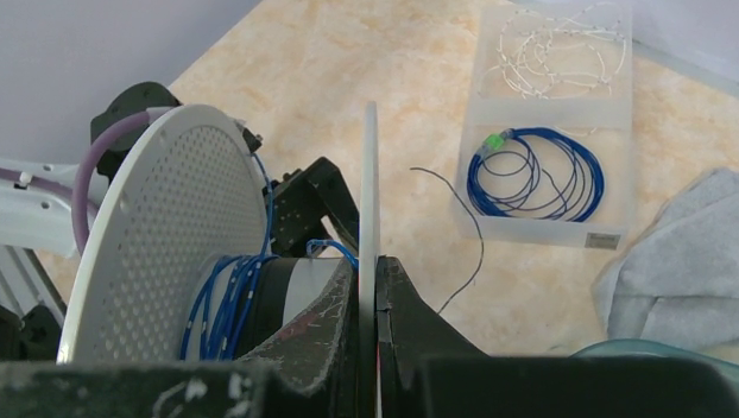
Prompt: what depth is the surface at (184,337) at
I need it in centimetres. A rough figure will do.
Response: approximately 17 centimetres

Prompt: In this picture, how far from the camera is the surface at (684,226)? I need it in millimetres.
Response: approximately 461 millimetres

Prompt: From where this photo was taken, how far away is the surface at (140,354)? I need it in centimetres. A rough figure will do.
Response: approximately 14 centimetres

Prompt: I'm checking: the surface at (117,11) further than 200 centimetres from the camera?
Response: no

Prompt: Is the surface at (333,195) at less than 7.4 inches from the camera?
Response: no

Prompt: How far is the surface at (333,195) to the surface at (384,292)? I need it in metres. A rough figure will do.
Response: approximately 0.25 metres

